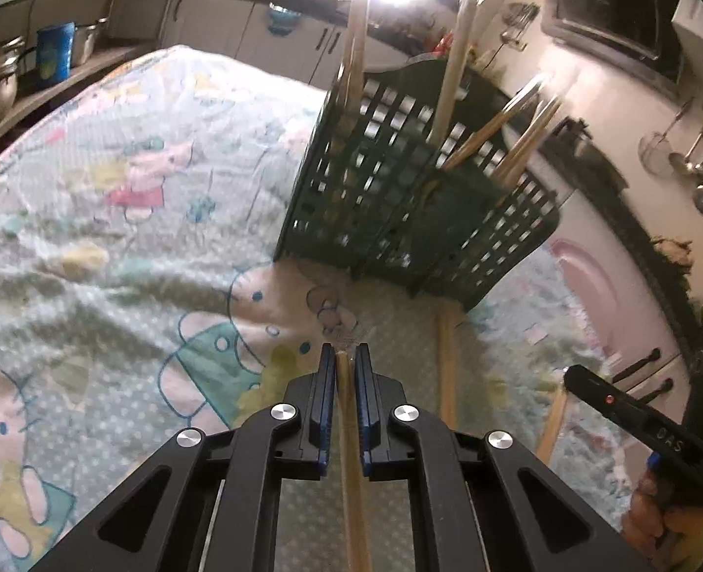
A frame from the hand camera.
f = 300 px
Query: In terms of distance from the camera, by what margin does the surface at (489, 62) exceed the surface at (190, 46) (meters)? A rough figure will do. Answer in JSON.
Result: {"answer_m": 0.32}
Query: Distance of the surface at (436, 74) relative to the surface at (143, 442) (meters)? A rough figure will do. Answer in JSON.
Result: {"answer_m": 0.28}
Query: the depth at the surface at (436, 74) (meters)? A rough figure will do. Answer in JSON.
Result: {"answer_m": 0.17}
